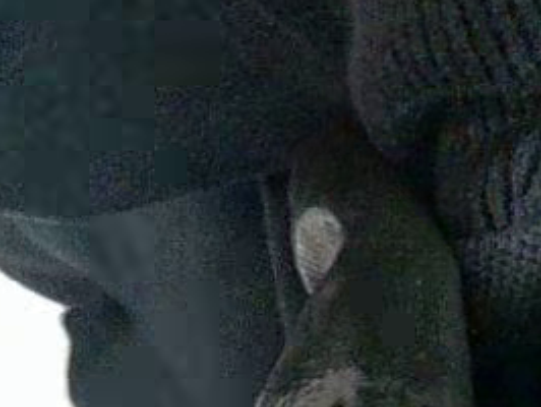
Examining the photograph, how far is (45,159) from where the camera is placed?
119 mm

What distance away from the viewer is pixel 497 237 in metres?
0.07

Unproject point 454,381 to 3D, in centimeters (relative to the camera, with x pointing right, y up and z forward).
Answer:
(1.4, -1.3, 6.1)

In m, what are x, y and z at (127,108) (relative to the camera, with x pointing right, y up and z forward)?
(-0.019, 0.013, 0.111)

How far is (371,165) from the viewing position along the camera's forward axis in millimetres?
77

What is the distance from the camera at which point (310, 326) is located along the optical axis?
0.07 meters

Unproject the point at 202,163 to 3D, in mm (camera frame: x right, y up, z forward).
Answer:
(-9, 6, 114)

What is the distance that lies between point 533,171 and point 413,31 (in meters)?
0.01

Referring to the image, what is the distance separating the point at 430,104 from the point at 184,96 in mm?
46

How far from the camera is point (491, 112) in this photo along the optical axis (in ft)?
0.21

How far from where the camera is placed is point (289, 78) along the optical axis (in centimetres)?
9.6

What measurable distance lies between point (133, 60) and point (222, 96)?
1.2 cm

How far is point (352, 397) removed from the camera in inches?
2.32

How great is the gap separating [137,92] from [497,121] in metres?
0.06

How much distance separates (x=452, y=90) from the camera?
0.07 metres

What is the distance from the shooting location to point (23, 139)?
0.382 ft
